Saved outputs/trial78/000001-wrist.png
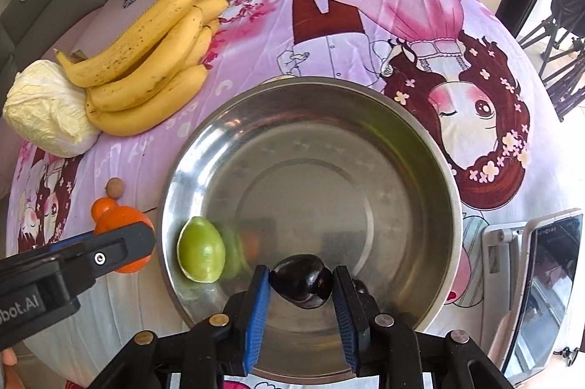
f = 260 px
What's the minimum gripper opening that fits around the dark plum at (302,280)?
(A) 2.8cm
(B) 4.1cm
(A)
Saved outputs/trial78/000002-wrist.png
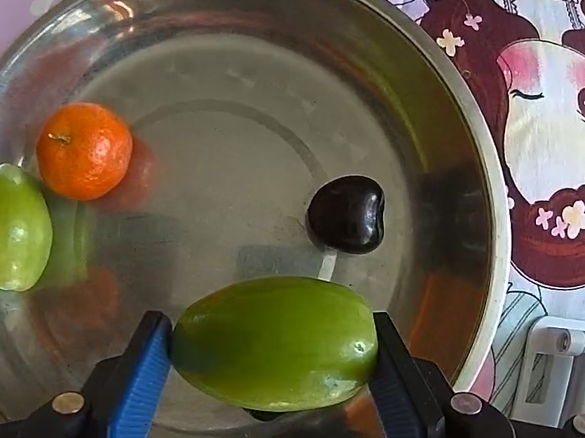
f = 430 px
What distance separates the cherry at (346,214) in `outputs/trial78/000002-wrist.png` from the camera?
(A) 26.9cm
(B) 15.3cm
(B)
